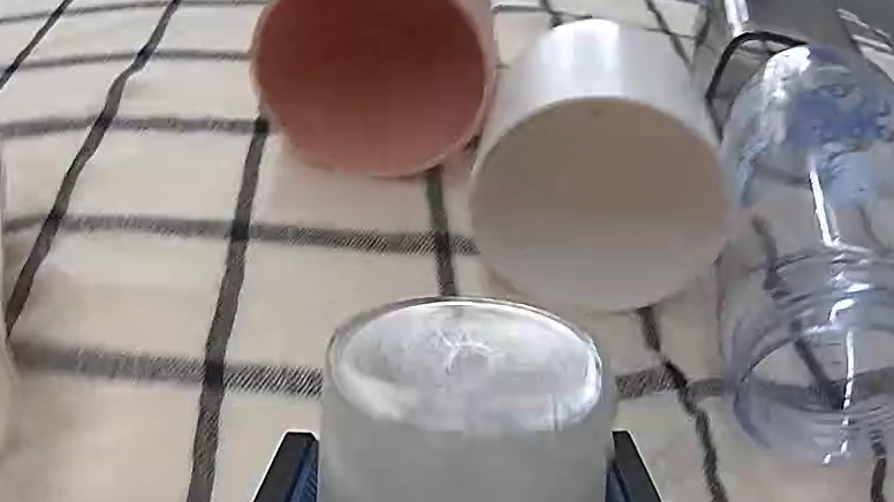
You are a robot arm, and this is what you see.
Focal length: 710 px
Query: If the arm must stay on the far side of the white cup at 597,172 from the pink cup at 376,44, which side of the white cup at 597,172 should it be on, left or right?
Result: right
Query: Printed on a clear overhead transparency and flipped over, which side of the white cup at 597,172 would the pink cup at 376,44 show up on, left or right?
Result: right
